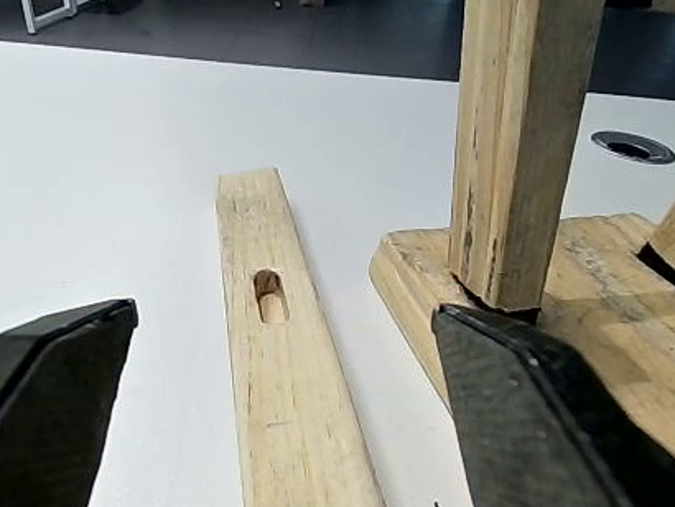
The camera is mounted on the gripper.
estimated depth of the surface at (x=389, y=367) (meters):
0.19
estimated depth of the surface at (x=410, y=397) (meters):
0.18
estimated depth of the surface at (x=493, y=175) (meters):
0.15
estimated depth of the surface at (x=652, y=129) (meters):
0.45
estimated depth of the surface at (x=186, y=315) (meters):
0.20
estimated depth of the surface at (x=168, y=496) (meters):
0.14
